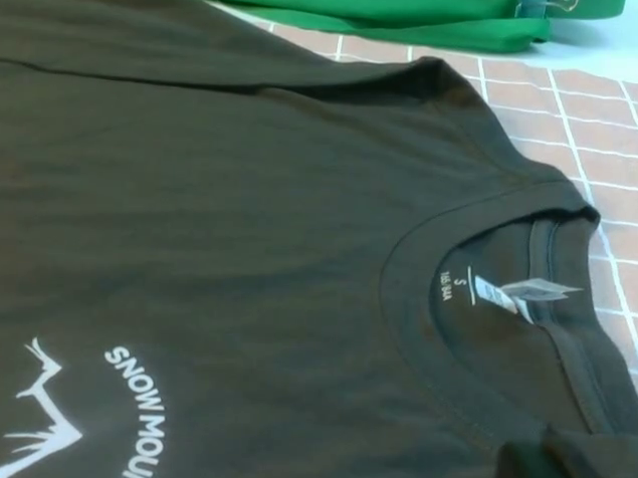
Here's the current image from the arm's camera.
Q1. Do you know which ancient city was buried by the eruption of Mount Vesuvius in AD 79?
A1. Pompeii was buried by that eruption.

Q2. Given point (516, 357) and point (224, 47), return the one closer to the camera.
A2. point (516, 357)

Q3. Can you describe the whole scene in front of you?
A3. A dark shirt is spread out with its neckline toward the right and a white printed design at the lower left. It lies on a surface with a pinkish-tan area crossed by white grid lines. Some bright green material is at the top of the view.

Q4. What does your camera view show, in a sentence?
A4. It shows a dark shirt with white printing laid out on a surface with a white grid pattern, with something green behind it.

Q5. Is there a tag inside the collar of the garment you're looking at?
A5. Yes, there is a tag inside the collar.

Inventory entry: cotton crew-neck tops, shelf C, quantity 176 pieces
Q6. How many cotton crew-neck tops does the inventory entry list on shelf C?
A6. The entry lists 176 pieces.

